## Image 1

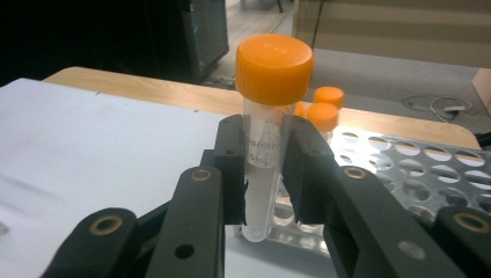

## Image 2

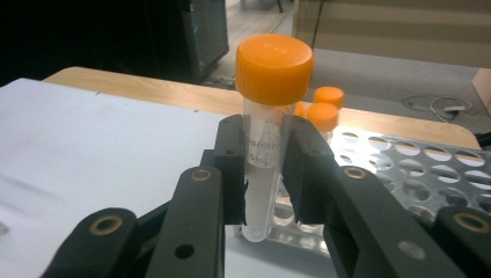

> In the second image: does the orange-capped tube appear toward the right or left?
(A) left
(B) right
B
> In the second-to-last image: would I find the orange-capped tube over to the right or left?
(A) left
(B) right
B
